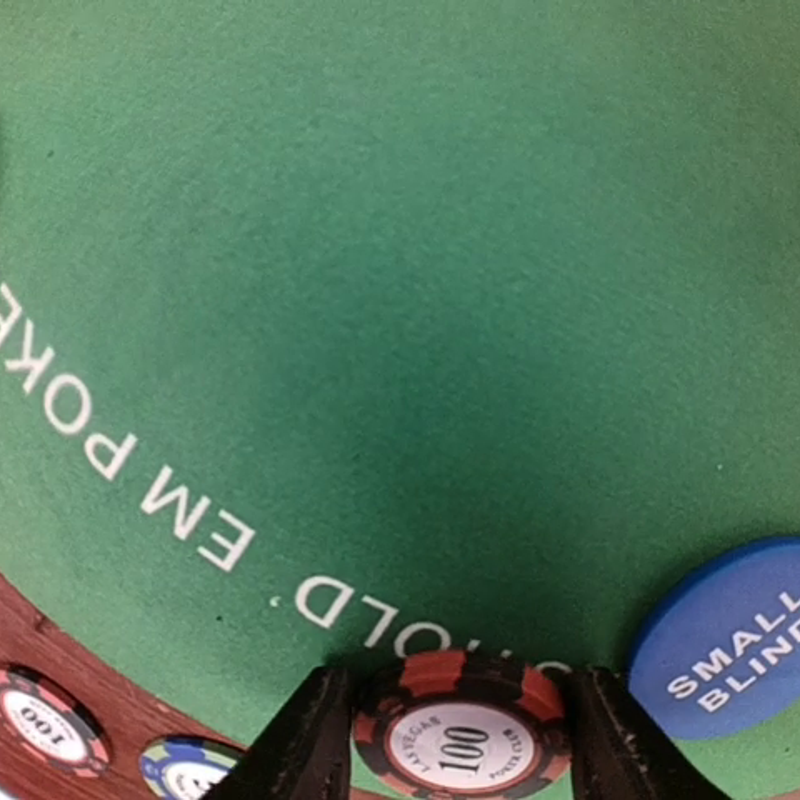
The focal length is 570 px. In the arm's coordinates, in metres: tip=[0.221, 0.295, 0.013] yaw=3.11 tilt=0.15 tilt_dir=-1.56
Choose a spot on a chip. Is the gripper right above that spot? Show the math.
Chip: pixel (454, 724)
Spot straight below the gripper: (462, 698)
Error right in the image: about -0.001 m
Error up in the image: about 0.002 m
Image right, in the arm's axes = (cos(yaw), sin(yaw)) = (cos(3.11), sin(3.11)) = (-1.000, 0.032)
Image up, in the arm's axes = (-sin(yaw), cos(yaw)) = (-0.032, -1.000)
Move = error right * image right + error up * image up = -0.001 * (-1.000, 0.032) + 0.002 * (-0.032, -1.000) = (0.001, -0.002) m
New position = tip + move = (0.221, 0.295) + (0.001, -0.002) = (0.222, 0.293) m
Length of the move = sqrt(0.001^2 + (-0.002)^2) = 0.002 m
Lined up (within 0.02 m)? 0.002 < 0.02, so yes
